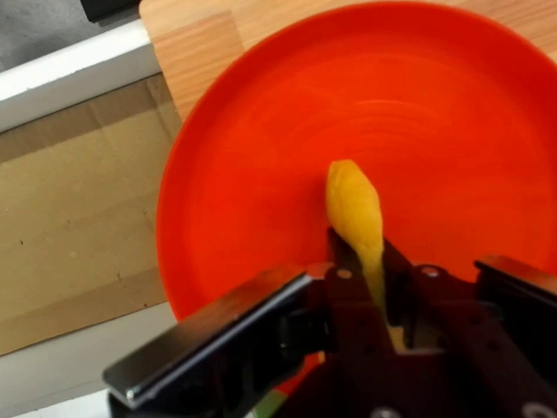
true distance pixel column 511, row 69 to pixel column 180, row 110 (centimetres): 13.9
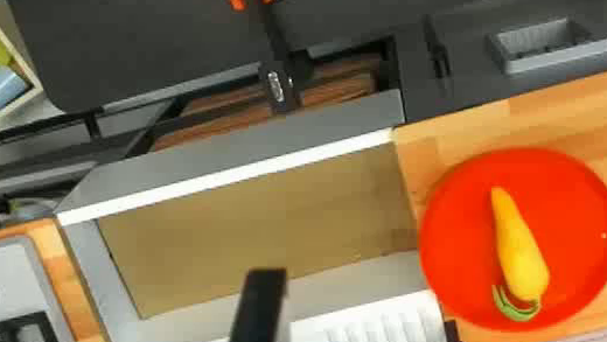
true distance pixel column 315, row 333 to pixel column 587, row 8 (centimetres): 47.9
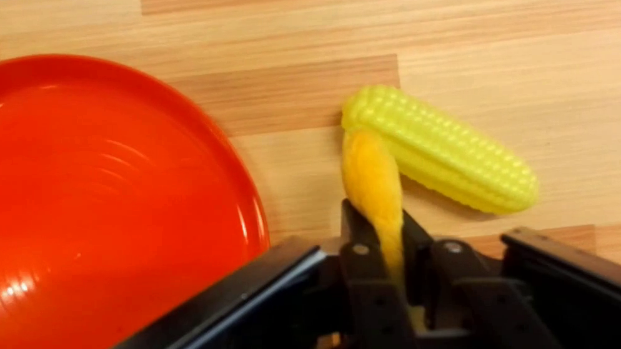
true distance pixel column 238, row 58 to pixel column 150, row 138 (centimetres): 5.8
